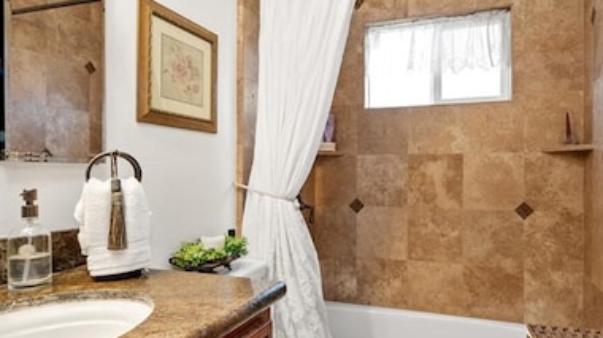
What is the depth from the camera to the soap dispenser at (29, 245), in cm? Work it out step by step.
Opposite edges: (30, 188), (29, 288)
Physical size across the view ≈ 23.3 cm
Size in pixels = √((30 - 29)² + (288 - 188)²) = 100 px
Focal length ≈ 400 px
Distance = focal length · physical size / size in pixels = 400 · 23.3 / 100 = 93.2 cm
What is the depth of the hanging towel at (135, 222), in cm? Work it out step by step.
Opposite edges: (109, 177), (109, 276)
Physical size across the view ≈ 25.1 cm
Size in pixels = 276 - 177 = 99 px
Distance = focal length · physical size / size in pixels = 400 · 25.1 / 99 = 101.4 cm
